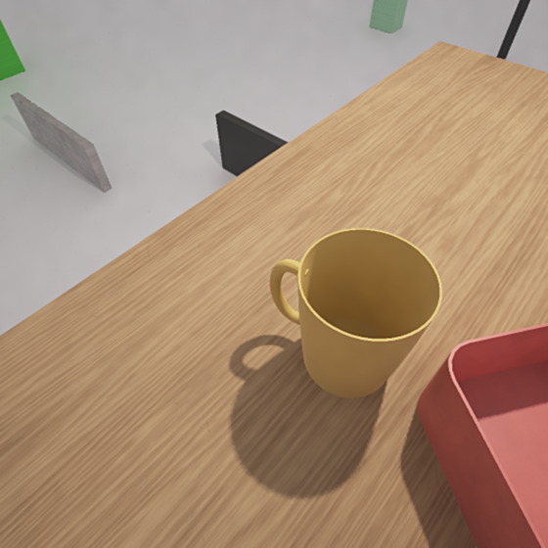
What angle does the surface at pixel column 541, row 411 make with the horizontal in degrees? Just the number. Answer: 0
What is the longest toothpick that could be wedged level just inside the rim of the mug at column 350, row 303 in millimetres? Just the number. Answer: 93
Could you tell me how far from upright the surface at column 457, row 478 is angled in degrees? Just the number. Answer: 0
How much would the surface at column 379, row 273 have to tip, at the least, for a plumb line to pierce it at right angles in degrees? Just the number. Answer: 86
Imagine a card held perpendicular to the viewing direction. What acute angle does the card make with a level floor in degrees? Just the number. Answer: 38
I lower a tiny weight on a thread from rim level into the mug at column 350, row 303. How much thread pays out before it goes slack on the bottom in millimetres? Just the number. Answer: 112
